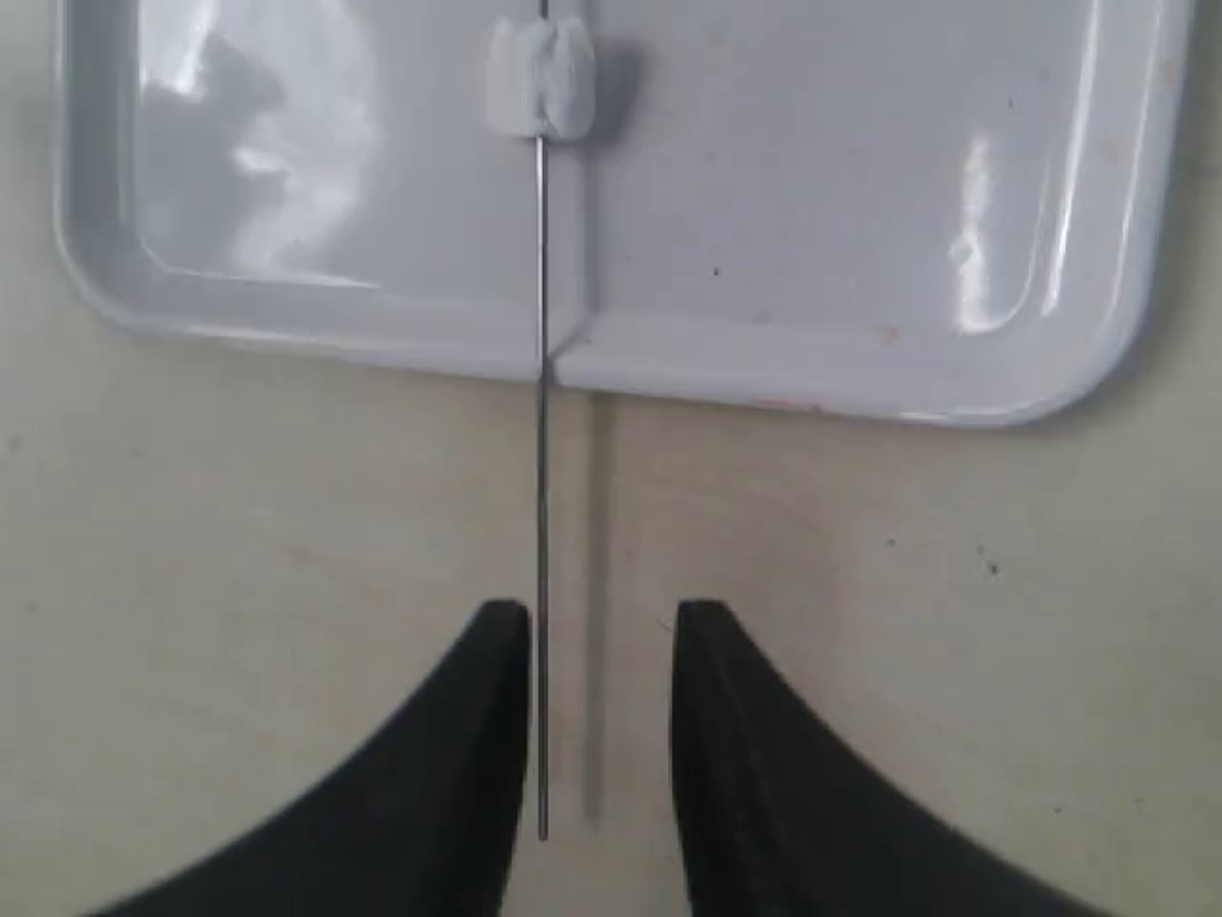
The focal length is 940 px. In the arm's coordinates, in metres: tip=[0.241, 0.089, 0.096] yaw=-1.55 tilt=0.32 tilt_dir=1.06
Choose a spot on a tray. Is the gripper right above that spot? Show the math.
Tray: pixel (875, 209)
Spot straight below the gripper: (725, 472)
Gap right in the picture ≈ 0.029 m
Gap up in the picture ≈ 0.061 m
Picture right, in the arm's axes = (cos(yaw), sin(yaw)) = (cos(-1.55), sin(-1.55)) = (0.021, -1.000)
Picture up, in the arm's axes = (-sin(yaw), cos(yaw)) = (1.000, 0.021)
Move = gap right * picture right + gap up * picture up = 0.029 * (0.021, -1.000) + 0.061 * (1.000, 0.021) = (0.062, -0.028) m
New position = tip + move = (0.241, 0.089) + (0.062, -0.028) = (0.303, 0.061) m
Distance to move = sqrt(0.062^2 + (-0.028)^2) = 0.068 m
Lined up (within 0.02 m)? 0.068 >= 0.02, so no
